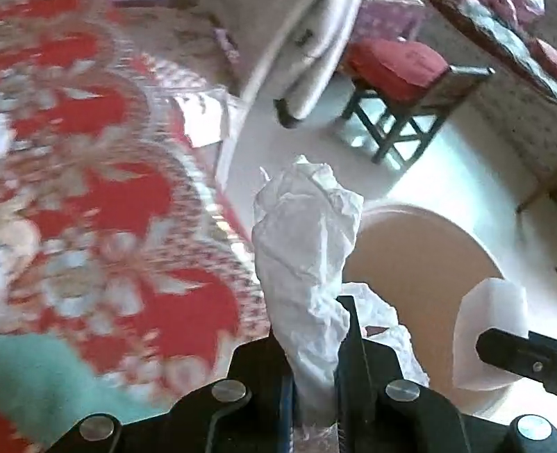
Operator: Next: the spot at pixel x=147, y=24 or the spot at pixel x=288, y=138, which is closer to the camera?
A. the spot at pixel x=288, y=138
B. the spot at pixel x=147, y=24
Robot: B
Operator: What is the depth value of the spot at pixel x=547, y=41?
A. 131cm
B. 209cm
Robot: B
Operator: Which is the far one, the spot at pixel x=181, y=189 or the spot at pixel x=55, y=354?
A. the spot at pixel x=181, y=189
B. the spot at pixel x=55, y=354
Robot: A
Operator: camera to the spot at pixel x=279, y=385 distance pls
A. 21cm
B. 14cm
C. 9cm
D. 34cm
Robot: C
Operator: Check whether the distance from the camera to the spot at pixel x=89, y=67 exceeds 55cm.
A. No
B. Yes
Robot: A
